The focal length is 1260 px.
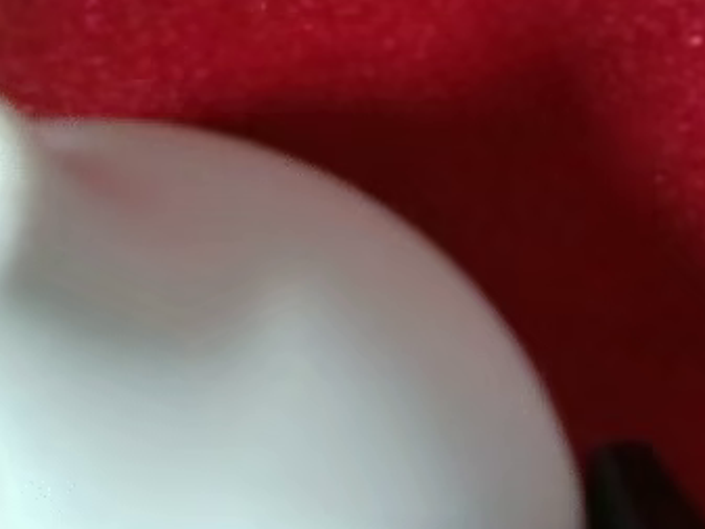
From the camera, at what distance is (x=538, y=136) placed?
0.127 metres

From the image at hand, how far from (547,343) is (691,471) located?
2.2cm

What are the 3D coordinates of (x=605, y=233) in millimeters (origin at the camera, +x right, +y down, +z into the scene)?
(26, -3, 130)

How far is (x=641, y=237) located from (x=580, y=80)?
0.018 meters

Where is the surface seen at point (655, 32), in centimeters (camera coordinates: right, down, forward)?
(3.0, -2.3, 12.2)

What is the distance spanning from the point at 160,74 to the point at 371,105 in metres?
0.021

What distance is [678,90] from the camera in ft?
0.405

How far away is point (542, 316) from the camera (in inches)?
5.27

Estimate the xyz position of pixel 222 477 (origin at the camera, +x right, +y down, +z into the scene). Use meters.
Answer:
(-0.008, 0.013, 0.076)

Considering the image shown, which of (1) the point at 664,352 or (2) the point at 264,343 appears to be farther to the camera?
(1) the point at 664,352

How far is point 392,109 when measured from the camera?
0.417ft

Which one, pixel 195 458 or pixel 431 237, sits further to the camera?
pixel 431 237

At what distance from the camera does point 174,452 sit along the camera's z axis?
75mm

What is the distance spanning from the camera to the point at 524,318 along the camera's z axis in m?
0.134

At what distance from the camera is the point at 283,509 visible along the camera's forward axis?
0.078 meters

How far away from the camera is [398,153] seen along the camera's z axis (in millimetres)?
129

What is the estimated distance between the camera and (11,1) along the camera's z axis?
4.99 inches

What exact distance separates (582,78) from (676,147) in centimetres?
1.2
